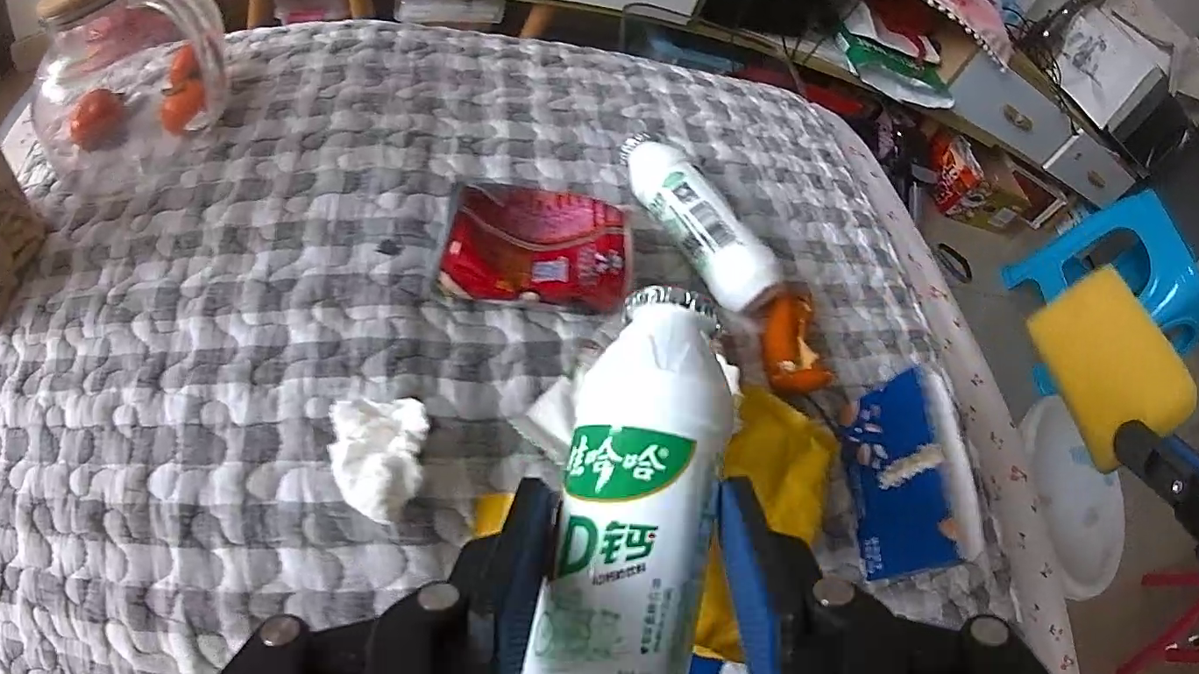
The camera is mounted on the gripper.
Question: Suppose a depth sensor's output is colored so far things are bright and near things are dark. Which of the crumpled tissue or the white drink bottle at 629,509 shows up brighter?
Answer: The crumpled tissue.

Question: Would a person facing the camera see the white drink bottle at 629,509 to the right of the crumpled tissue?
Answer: No.

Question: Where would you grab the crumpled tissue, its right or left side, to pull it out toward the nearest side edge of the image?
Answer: Left.

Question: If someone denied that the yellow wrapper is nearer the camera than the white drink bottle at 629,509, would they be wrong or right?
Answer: Right.

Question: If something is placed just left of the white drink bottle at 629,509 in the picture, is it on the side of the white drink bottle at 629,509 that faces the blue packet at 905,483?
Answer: No.

